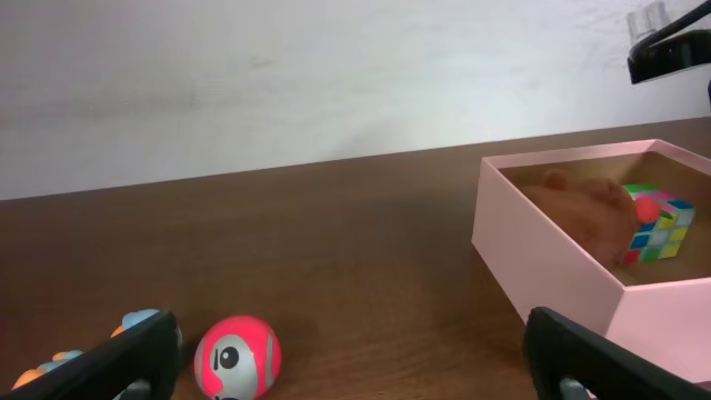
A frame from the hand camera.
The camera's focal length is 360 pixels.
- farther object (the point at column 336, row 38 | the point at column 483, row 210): the point at column 336, row 38
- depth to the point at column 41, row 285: 39.0 cm
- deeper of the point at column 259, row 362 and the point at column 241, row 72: the point at column 241, row 72
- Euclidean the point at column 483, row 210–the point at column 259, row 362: 24.3 cm
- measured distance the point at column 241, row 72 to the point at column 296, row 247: 29.7 cm
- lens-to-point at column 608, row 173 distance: 36.9 cm
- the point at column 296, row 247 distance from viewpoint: 41.8 cm
